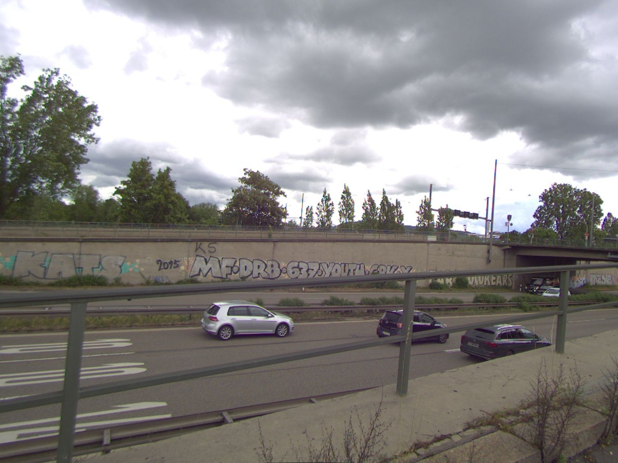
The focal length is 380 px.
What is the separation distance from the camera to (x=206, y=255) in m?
33.6

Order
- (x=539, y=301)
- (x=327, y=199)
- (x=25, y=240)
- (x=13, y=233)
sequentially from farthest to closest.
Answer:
(x=327, y=199) > (x=539, y=301) > (x=13, y=233) > (x=25, y=240)

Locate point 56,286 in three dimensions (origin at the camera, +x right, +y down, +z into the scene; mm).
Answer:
(-17338, 3601, 26163)

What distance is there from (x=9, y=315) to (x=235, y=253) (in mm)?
20505

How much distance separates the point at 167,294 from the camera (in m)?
26.6

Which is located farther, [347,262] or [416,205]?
[416,205]

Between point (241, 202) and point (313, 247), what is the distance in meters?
10.3

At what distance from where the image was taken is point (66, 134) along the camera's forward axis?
36.8 metres

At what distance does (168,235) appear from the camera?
31.9 metres

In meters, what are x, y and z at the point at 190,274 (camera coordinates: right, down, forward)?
(-10.20, 3.53, 32.72)

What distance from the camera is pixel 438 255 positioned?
4996 centimetres

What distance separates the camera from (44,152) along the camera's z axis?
1412 inches

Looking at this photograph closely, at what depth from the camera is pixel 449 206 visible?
78770 mm

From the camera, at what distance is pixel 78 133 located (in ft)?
130

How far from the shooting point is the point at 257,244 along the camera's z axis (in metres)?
36.1

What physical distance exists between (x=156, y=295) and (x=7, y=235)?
11397 mm

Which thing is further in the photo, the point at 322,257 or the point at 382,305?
the point at 322,257

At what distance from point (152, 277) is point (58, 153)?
17815mm

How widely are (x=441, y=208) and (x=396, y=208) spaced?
38.2 ft

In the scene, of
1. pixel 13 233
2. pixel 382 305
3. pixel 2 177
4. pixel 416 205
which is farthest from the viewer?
pixel 416 205

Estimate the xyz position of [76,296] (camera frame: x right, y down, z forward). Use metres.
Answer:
(-14.23, 3.81, 23.33)

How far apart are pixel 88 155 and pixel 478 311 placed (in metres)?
39.3
